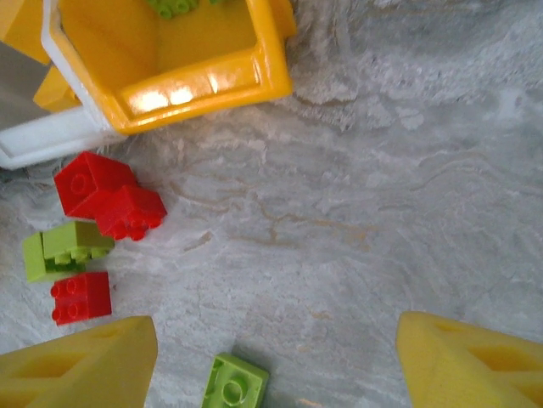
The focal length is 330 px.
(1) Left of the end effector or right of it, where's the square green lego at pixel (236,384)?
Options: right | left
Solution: left
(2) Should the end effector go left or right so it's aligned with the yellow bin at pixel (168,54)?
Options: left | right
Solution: left
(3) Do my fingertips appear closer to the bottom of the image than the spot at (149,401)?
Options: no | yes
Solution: no
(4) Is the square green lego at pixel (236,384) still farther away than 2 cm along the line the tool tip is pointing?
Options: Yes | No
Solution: Yes
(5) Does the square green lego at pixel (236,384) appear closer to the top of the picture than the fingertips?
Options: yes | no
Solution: no
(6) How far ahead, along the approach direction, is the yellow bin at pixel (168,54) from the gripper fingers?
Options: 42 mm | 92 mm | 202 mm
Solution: 202 mm
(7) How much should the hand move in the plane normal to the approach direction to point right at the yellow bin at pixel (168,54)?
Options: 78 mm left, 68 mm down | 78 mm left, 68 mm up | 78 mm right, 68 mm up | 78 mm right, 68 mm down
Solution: 78 mm left, 68 mm up
